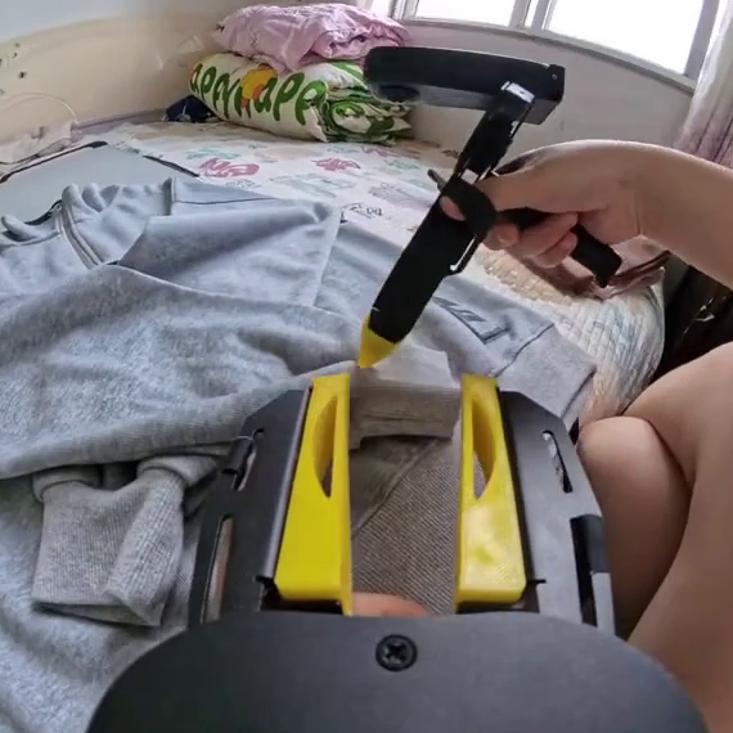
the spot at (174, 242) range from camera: 357 mm
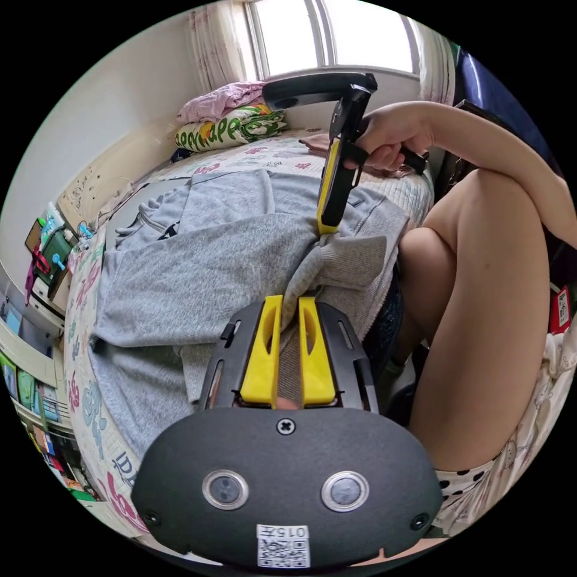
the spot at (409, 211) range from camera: 374 mm
